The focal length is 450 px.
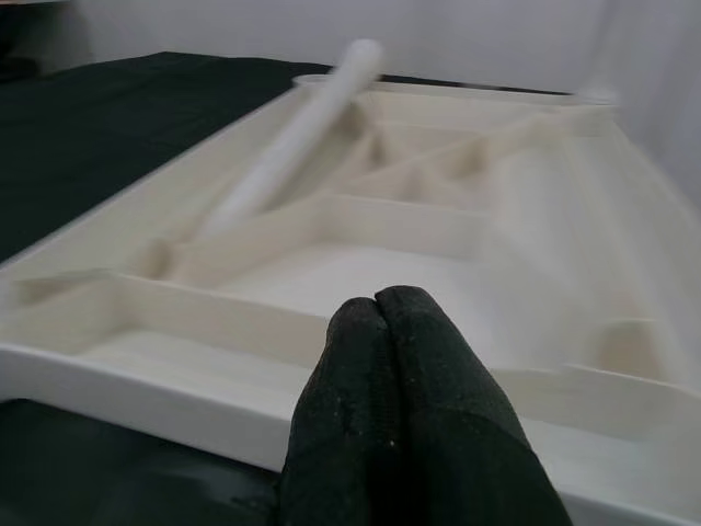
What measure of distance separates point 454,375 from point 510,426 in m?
0.01

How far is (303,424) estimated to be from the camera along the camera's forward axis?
0.06m

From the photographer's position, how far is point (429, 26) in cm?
83.6

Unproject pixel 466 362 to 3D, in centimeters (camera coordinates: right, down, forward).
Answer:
(1.7, 1.5, 6.8)

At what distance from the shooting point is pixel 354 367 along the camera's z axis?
0.225 feet

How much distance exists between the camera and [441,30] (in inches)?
32.82

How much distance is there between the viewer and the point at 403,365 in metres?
0.07

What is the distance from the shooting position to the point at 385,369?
69mm

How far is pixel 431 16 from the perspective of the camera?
82.9 cm

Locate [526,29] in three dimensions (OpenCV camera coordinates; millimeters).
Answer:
(307, -415, 791)

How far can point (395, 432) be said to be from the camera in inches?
2.40

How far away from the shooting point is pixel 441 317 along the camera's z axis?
0.260 feet

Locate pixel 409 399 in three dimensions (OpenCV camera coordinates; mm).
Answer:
(8, 20, 64)
